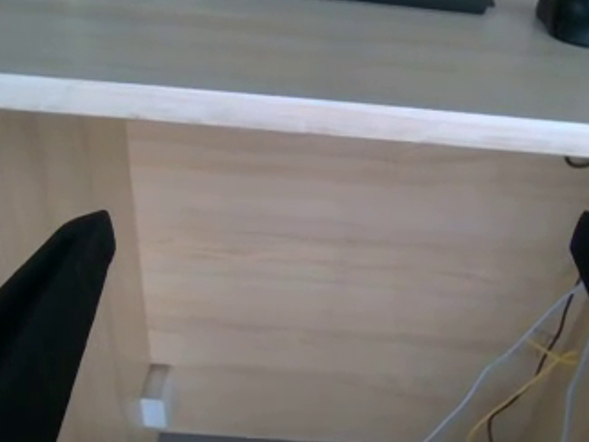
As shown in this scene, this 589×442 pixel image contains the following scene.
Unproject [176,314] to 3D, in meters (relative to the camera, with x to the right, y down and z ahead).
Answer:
(-0.206, 0.163, 1.005)

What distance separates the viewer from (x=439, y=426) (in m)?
1.134

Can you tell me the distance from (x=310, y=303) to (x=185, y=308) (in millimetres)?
214

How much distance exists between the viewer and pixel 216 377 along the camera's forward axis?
3.587 ft

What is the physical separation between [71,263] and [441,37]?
0.347 m

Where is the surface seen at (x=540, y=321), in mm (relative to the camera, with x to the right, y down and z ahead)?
(405, 168, 964)

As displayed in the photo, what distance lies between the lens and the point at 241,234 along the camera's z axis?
2.982ft

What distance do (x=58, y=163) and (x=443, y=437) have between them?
91.3cm

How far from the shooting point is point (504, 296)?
96.2cm

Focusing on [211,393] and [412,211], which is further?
[211,393]

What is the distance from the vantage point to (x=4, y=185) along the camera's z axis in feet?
1.601

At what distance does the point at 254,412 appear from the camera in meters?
1.144

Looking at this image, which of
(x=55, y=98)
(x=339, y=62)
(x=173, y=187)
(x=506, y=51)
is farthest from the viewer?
(x=173, y=187)

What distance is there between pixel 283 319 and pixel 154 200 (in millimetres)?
302

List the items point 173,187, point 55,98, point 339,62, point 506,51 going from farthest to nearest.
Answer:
1. point 173,187
2. point 506,51
3. point 339,62
4. point 55,98

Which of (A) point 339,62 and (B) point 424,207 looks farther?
(B) point 424,207

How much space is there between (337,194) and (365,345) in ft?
1.028

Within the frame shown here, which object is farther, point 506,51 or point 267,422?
point 267,422

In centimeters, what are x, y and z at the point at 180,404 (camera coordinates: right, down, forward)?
(-22.9, 36.4, 114.0)

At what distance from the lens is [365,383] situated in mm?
1086

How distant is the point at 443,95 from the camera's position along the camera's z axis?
1.011 feet

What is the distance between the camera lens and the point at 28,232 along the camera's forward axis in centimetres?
53.6

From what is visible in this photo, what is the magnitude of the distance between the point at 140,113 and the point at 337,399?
36.45 inches
